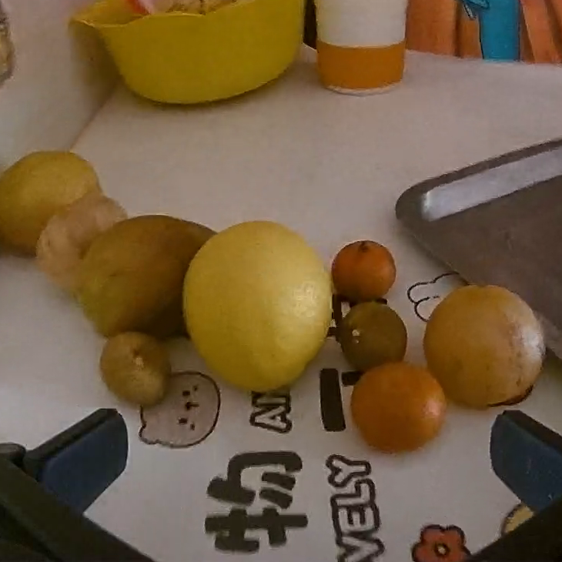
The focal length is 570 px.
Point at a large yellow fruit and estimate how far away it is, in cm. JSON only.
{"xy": [259, 310], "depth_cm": 19.6}
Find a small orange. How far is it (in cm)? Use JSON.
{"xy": [396, 400], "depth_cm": 18.8}
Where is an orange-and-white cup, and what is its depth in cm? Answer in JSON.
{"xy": [362, 8], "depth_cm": 43.0}
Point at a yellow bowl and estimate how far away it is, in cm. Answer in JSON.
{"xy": [225, 52], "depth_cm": 41.8}
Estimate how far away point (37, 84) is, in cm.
35.7
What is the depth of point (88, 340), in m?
0.24
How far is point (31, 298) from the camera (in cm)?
27.0
